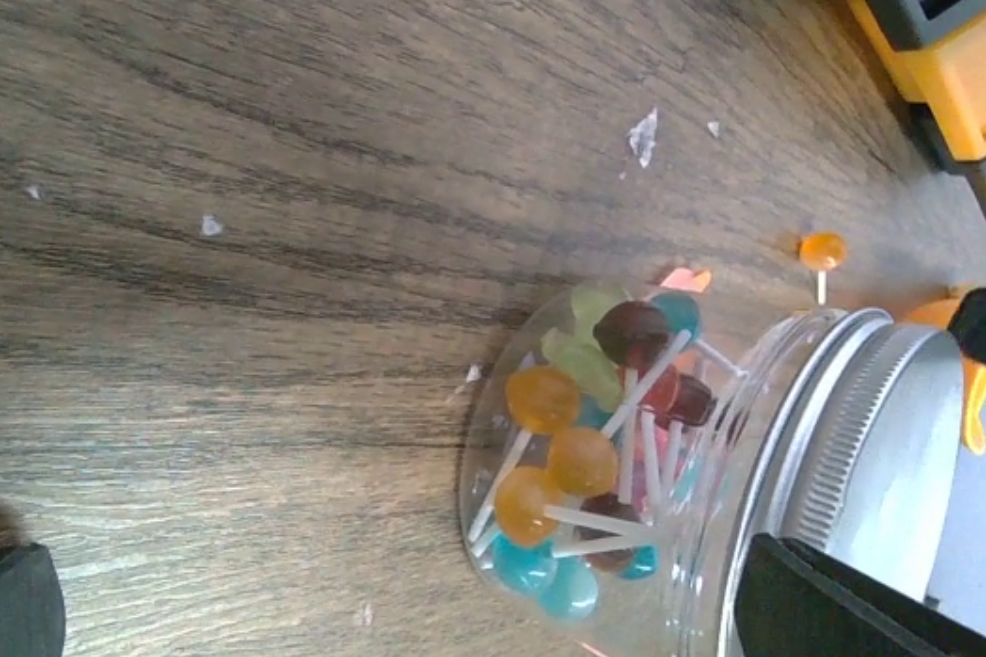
Input: Suppose I flip the picture like a mirror. Where does the orange lollipop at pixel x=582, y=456 land relative to the silver lid: right or left?
Output: right
Input: If a strip of tape covers one side edge of the picture far enough to hide the silver lid but not the orange lollipop, which edge is it on: left or right?
Output: right
